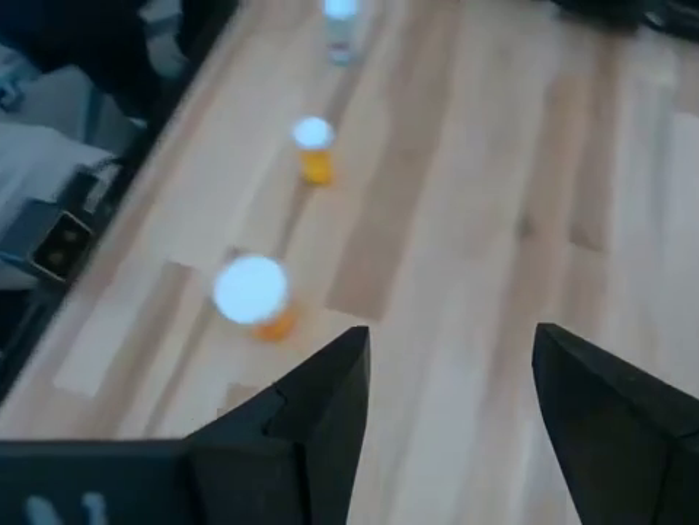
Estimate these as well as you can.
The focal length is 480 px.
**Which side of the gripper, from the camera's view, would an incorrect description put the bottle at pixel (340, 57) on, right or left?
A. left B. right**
B.

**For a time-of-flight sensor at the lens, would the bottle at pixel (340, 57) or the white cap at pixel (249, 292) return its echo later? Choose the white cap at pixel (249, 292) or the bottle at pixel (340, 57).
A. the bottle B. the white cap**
A.

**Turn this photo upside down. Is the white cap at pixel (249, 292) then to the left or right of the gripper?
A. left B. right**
B.

